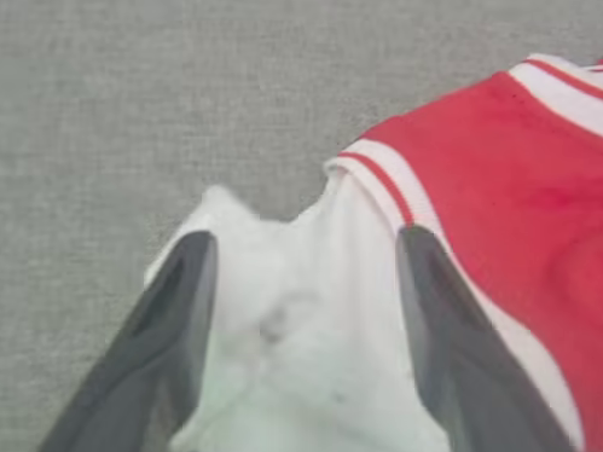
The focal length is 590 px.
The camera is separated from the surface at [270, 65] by 21.4cm.
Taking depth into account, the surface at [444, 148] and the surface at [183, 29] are 10.4cm apart.
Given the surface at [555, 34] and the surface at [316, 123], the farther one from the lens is the surface at [555, 34].
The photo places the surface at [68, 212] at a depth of 18.1cm.
